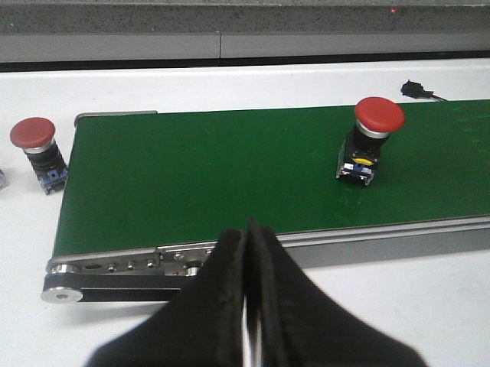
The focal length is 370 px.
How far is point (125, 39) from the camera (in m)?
0.500
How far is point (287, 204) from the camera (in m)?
0.325
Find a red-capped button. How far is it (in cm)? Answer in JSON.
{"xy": [377, 112], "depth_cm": 30.2}
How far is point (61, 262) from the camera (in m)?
0.276
